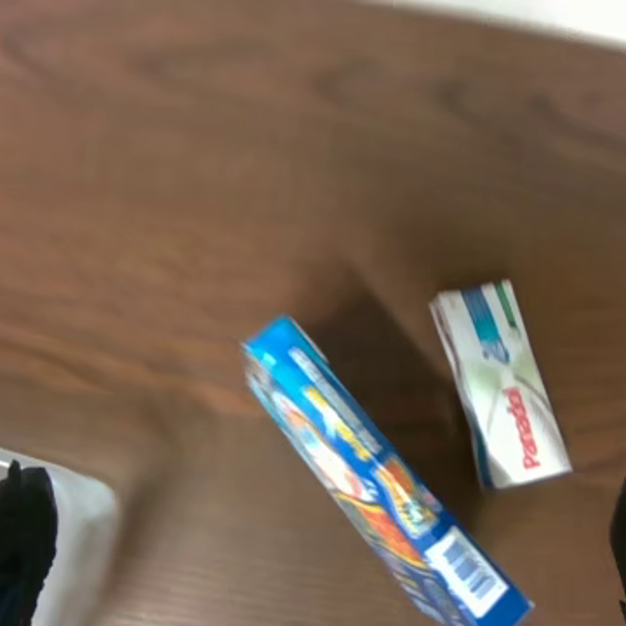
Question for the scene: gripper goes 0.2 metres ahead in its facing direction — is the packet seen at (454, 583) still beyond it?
no

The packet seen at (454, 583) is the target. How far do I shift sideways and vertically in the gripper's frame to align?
right: 5.1 centimetres, down: 13.3 centimetres

